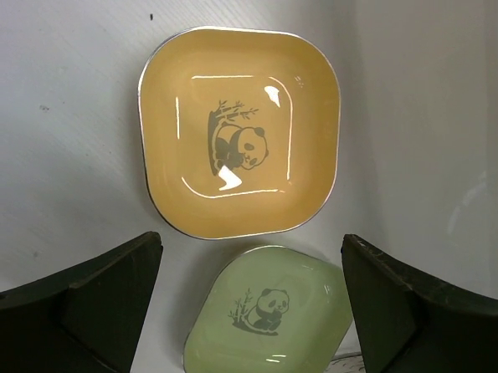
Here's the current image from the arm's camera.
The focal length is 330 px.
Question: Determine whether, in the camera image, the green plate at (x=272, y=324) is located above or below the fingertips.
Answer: The green plate at (x=272, y=324) appears below the fingertips in the camera image.

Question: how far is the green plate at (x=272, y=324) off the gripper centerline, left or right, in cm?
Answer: Approximately 1.6 centimeters to the right.

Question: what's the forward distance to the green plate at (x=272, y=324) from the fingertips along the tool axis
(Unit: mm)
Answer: It's 29 millimeters.

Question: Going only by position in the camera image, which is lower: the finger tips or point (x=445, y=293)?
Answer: In the camera image, point (x=445, y=293) appears lower than the finger tips.

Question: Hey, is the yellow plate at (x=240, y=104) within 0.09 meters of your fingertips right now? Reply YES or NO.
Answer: NO

